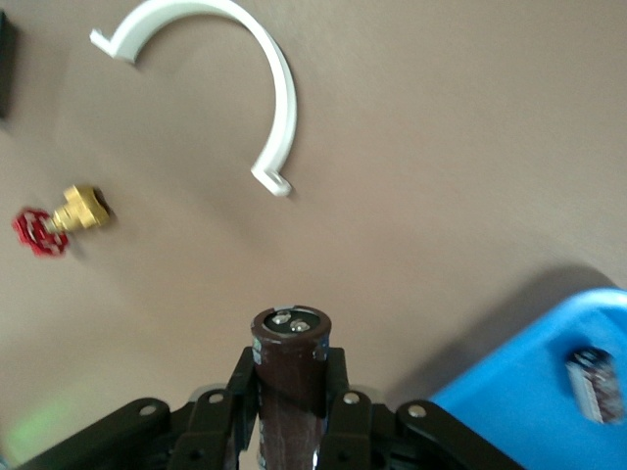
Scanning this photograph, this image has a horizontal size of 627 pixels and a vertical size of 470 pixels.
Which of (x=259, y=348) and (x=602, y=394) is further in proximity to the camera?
(x=602, y=394)

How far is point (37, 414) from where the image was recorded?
457 mm

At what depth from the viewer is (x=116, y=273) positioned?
381 mm

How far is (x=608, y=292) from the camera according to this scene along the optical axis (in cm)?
25.4

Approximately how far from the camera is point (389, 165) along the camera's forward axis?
0.30 metres

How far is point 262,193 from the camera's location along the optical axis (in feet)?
1.07

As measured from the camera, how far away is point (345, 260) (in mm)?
323

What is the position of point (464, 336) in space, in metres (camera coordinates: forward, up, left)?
(0.315, -0.081, -0.124)

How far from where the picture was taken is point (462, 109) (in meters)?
0.28

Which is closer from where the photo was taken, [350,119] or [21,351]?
[350,119]

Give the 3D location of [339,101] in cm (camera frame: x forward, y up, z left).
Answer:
(29.3, 10.7, -1.8)

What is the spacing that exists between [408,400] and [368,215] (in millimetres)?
173

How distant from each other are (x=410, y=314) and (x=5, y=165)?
0.42 meters

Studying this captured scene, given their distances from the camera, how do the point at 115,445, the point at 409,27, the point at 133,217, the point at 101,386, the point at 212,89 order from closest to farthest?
the point at 115,445 < the point at 409,27 < the point at 212,89 < the point at 133,217 < the point at 101,386

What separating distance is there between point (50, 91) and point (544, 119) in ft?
1.37

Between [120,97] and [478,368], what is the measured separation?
0.37 metres

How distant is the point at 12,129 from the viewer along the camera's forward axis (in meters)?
0.37
